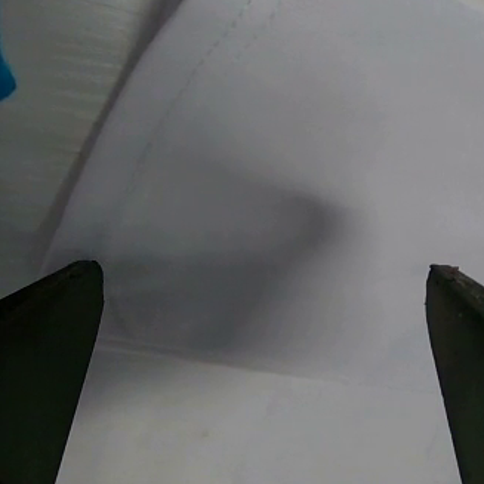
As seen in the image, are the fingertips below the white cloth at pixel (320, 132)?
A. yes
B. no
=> A
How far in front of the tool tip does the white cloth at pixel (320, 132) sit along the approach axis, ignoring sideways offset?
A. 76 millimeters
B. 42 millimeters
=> B
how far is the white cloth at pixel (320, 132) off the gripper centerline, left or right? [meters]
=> 0.016 meters to the right
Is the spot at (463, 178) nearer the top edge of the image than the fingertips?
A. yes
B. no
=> A
